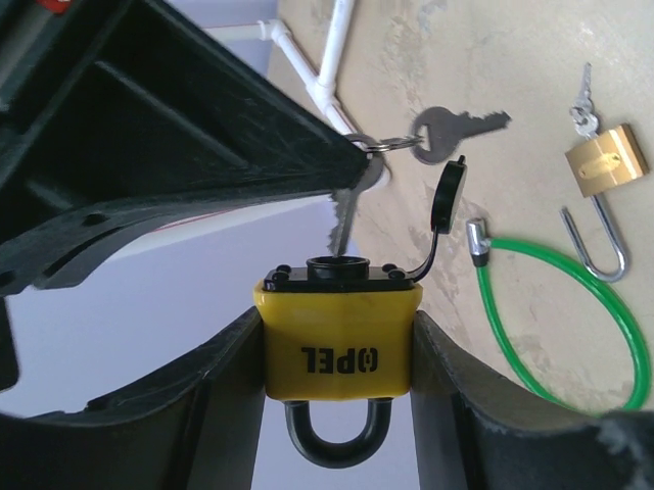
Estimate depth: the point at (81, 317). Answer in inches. The point at (81, 317) sits about 28.3 inches away.
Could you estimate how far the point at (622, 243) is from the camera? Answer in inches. Somewhere near 14.5 inches.
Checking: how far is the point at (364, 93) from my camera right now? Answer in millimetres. Close to 659 millimetres.
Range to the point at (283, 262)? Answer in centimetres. Its depth is about 83.1 centimetres.
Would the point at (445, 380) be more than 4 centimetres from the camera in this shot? yes
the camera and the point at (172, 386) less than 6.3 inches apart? yes
